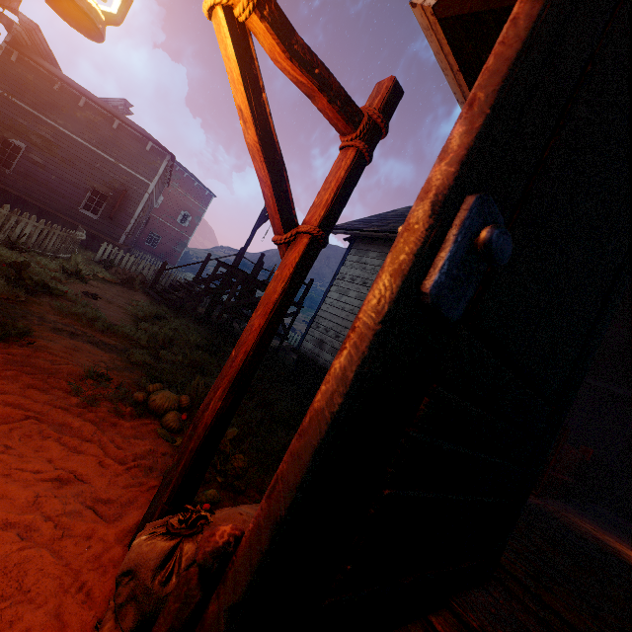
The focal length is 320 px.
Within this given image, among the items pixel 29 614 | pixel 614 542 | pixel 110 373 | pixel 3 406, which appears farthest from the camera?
pixel 614 542

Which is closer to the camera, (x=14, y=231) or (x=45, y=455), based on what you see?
(x=45, y=455)

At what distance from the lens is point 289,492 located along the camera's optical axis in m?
0.64

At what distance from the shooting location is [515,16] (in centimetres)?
73

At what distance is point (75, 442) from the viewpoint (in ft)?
8.42

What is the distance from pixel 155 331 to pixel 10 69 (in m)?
18.5

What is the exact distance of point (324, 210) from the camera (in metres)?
1.98

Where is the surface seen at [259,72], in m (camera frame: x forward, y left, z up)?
(1.70, 0.30, 1.31)

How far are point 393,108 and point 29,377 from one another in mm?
4013

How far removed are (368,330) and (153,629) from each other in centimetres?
88

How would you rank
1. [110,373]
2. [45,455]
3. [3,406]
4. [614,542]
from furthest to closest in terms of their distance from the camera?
[614,542] > [110,373] > [3,406] > [45,455]

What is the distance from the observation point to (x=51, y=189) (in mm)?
16766

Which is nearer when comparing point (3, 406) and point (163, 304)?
point (3, 406)

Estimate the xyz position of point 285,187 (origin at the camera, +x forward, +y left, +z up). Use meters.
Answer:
(1.95, 0.19, 0.79)

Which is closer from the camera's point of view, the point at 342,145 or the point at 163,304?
the point at 342,145

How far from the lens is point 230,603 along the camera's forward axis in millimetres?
636

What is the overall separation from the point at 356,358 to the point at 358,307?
26.6 ft

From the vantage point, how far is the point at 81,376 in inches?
145

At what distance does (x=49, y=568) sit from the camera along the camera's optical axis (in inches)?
63.3

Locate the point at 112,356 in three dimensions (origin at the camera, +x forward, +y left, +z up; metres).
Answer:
(4.66, 3.01, -0.60)

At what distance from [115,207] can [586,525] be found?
72.7ft

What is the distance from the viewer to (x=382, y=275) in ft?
2.30

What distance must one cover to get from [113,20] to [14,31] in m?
22.8
